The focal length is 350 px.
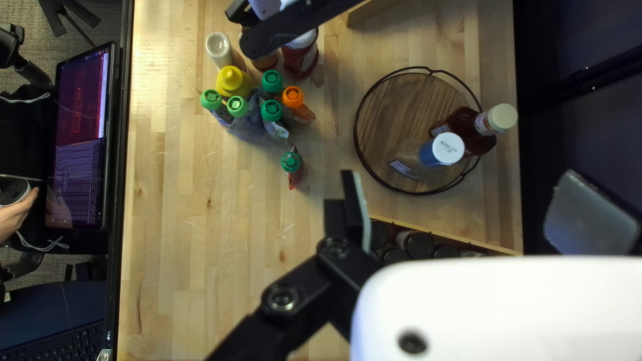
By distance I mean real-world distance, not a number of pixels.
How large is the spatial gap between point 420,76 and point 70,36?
164.7cm

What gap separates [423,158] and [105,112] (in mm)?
591

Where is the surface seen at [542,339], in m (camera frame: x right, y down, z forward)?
(0.043, 0.031, 0.067)

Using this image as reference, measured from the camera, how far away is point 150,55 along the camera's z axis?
0.698m

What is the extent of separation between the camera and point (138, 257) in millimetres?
666

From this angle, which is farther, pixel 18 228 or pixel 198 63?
pixel 18 228

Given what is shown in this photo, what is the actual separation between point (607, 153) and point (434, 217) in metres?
0.360

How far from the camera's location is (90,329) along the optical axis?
83.0cm

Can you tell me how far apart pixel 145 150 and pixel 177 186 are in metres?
0.094

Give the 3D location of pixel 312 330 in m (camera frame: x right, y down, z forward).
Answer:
(-0.001, 0.049, 0.111)

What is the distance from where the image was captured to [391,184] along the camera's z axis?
66.3 centimetres

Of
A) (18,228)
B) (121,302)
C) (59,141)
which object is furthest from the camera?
(18,228)

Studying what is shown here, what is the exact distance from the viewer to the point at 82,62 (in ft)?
2.390

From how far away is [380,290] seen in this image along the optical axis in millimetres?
86

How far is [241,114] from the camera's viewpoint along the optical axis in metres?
0.546

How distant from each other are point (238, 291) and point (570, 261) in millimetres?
641

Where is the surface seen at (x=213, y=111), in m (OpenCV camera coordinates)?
(-0.159, -0.100, 0.554)

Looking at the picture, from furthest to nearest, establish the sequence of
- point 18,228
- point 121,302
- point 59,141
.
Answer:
point 18,228, point 59,141, point 121,302

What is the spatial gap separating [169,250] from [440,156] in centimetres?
51.6

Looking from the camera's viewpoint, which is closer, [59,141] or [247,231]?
[247,231]

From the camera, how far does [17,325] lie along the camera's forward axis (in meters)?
0.846

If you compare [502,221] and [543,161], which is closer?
[502,221]

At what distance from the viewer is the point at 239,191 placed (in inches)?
26.68
